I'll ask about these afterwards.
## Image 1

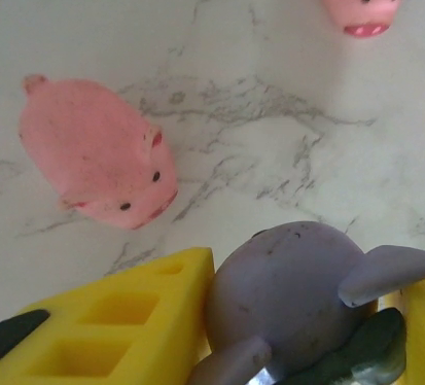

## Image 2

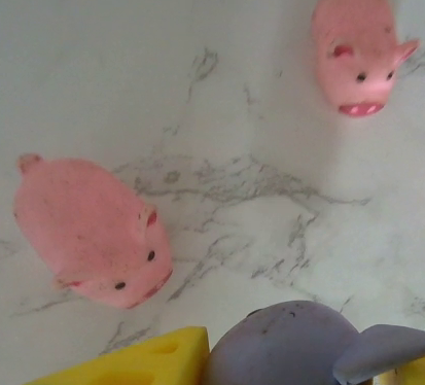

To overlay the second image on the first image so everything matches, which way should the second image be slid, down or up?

Up.

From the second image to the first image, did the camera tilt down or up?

Down.

